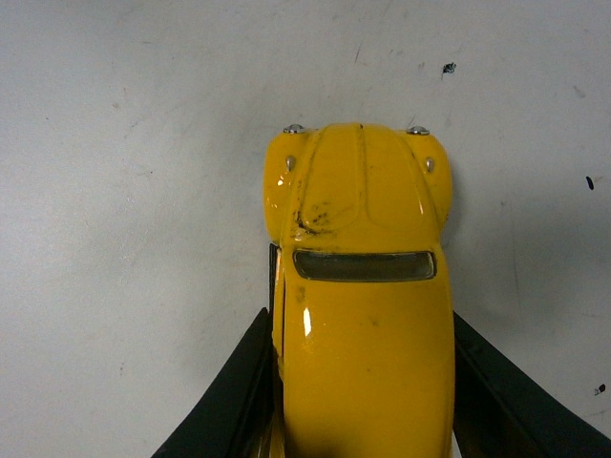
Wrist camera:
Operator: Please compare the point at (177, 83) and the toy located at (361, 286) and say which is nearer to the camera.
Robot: the toy located at (361, 286)
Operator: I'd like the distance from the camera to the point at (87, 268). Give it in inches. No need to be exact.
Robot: 4 in
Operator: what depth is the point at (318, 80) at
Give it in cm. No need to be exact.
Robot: 11 cm
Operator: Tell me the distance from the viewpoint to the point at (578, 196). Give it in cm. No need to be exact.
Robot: 12 cm
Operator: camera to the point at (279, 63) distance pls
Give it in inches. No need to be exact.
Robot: 4 in
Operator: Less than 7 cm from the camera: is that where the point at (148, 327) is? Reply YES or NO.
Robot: NO
